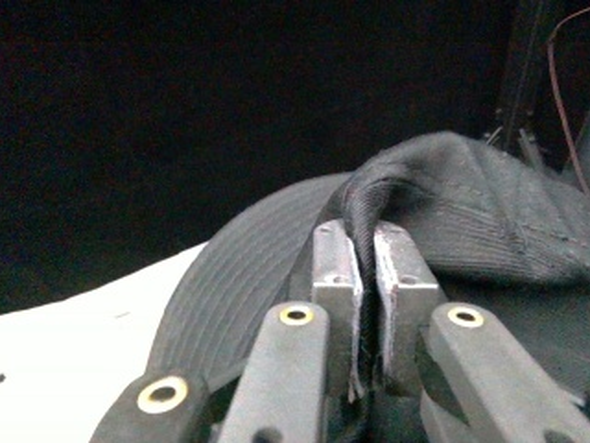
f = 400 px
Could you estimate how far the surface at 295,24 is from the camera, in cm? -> Approx. 94.1 centimeters.
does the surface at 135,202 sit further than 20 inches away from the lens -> Yes.
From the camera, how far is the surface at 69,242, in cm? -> Approx. 108.0 centimeters.
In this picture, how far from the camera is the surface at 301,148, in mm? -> Approx. 1165 millimeters.
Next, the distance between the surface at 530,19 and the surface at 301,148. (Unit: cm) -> Approx. 72.3 centimeters.
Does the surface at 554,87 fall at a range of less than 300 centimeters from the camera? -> Yes.
